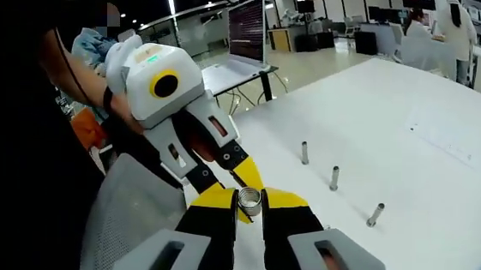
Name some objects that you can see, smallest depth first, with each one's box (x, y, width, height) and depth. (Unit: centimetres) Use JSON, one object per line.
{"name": "metal bolt", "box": [366, 203, 19, 24], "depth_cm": 19.9}
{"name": "metal bolt", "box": [329, 165, 11, 26], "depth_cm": 28.8}
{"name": "black monitor", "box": [368, 6, 15, 15], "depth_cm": 358.0}
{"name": "gray mesh chair", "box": [345, 16, 11, 22], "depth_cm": 436.2}
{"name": "black monitor", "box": [298, 0, 17, 14], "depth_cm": 447.7}

